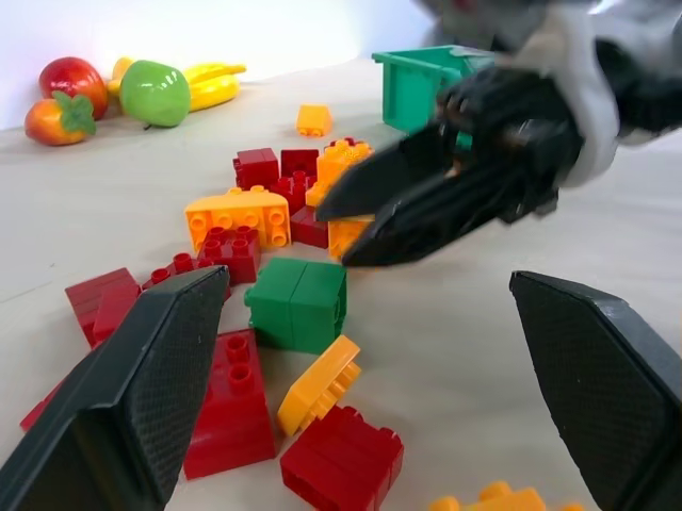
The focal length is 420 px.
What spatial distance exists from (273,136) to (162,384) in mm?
406

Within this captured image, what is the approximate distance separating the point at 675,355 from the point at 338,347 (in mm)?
104

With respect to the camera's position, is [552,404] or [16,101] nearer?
[552,404]

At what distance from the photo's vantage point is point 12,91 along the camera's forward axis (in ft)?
1.54

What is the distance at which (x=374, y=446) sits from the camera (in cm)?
12.8

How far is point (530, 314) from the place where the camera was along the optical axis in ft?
0.31

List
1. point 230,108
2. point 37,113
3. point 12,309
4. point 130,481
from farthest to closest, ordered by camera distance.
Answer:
1. point 230,108
2. point 37,113
3. point 12,309
4. point 130,481

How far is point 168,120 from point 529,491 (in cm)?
48.1

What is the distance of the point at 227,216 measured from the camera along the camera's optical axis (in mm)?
234

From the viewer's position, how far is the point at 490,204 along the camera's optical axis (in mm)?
152

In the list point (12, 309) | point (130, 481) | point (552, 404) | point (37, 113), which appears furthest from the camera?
point (37, 113)

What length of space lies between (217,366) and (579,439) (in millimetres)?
115

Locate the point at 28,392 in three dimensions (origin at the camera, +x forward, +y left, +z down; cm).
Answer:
(16.4, 12.5, 5.3)

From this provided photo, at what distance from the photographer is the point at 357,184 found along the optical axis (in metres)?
0.19

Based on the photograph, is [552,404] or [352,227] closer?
[552,404]

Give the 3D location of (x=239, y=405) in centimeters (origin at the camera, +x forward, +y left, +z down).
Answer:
(13.6, 3.3, 4.8)

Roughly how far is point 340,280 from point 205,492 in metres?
0.09

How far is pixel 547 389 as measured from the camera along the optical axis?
86mm

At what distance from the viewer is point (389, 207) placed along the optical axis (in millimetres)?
155

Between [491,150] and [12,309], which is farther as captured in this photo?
[12,309]

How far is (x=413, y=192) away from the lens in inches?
6.08

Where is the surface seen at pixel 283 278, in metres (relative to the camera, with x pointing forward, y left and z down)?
(0.179, 0.025, 0.009)

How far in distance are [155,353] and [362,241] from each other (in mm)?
105
